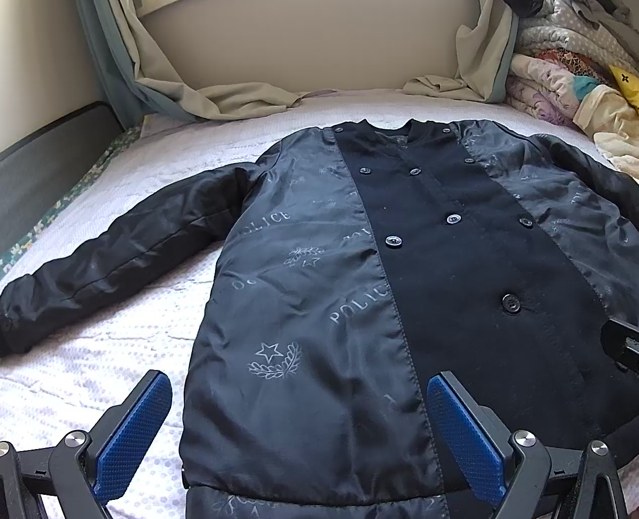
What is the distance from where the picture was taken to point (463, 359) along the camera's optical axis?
166 mm

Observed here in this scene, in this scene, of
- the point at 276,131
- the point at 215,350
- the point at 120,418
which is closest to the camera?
the point at 120,418

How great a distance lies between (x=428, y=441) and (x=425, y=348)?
0.06 meters

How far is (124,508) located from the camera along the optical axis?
0.378 ft

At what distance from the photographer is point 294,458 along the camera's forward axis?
0.13 metres

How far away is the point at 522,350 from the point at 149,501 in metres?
0.25

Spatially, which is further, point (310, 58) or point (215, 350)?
point (310, 58)

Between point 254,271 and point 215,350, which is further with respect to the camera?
point 254,271

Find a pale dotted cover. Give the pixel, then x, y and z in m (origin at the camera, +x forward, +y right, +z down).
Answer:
(70, 397), at (0.184, -0.215, 0.116)

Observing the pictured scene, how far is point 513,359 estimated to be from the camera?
156 millimetres

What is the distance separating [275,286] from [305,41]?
100.3cm

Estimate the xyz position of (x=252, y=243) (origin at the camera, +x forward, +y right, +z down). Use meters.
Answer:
(0.261, -0.057, -0.014)

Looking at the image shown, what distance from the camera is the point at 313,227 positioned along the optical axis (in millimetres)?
284

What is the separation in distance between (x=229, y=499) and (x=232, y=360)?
8.0 cm

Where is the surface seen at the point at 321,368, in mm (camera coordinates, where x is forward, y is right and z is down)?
(171, 1, 62)

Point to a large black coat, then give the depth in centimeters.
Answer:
(432, 266), 23.4 centimeters

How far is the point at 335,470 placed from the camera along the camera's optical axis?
0.12 m

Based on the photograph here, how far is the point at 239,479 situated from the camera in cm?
11.4

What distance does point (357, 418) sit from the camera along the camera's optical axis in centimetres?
14.6

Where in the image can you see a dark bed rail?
(4,186)
